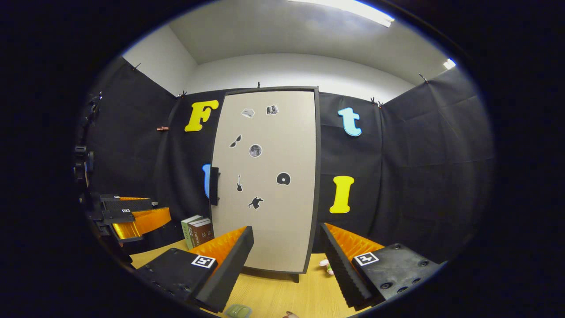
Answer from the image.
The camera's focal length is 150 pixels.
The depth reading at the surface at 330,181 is 90.9cm.
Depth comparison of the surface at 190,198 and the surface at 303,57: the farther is the surface at 303,57.
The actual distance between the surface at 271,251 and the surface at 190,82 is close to 169.8cm.
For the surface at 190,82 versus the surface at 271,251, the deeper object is the surface at 190,82.
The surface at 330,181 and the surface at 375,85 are 121.4cm apart.
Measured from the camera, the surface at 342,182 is 90.8cm away.
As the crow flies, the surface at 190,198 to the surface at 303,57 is 175.1cm.
